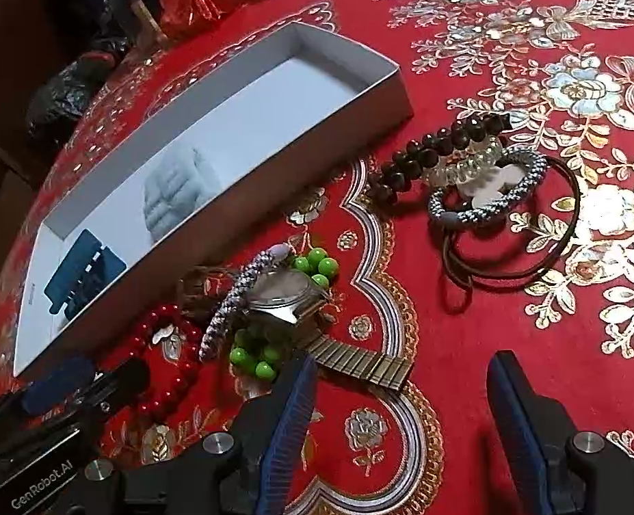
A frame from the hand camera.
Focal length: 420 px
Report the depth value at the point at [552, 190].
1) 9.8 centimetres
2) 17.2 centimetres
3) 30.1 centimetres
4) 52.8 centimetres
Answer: 2
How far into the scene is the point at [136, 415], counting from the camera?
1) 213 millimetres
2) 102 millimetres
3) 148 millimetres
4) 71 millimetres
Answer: 1
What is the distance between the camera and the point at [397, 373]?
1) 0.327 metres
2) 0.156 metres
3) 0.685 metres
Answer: 2
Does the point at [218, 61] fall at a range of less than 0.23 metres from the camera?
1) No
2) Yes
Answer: 1
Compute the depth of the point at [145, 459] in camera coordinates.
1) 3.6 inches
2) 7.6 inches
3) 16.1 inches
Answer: 2
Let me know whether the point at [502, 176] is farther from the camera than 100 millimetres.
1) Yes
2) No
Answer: 1
